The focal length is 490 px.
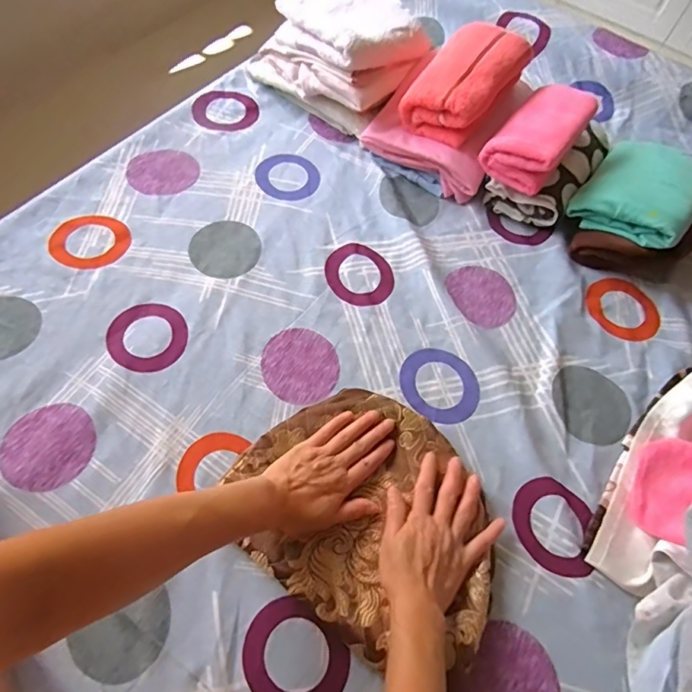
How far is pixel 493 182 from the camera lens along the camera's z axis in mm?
663

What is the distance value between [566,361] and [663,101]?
0.51m

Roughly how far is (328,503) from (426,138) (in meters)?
0.51

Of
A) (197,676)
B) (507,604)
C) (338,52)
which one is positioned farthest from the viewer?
(338,52)

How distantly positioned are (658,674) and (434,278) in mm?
445

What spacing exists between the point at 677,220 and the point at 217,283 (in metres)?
0.56

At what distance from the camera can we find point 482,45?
656mm

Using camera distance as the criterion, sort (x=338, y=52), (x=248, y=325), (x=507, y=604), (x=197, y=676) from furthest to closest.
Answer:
1. (x=338, y=52)
2. (x=248, y=325)
3. (x=507, y=604)
4. (x=197, y=676)

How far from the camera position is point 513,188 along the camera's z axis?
0.65 m

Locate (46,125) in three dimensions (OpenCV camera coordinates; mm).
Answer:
(-955, -701, 1547)

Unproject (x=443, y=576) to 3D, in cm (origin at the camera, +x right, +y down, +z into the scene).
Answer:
(8.8, 20.8, 43.7)

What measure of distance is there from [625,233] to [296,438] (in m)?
0.48

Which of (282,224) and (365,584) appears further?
(282,224)

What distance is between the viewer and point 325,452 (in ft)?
1.60

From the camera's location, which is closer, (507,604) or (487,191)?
(507,604)

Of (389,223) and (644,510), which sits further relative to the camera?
(389,223)

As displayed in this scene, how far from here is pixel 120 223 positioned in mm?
647

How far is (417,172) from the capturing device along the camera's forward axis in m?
0.70

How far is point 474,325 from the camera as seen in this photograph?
597 mm

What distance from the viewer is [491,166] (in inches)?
25.23

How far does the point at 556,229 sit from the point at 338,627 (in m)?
0.56

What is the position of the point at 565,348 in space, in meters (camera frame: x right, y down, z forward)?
(0.268, 0.003, 0.594)

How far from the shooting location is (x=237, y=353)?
1.858ft
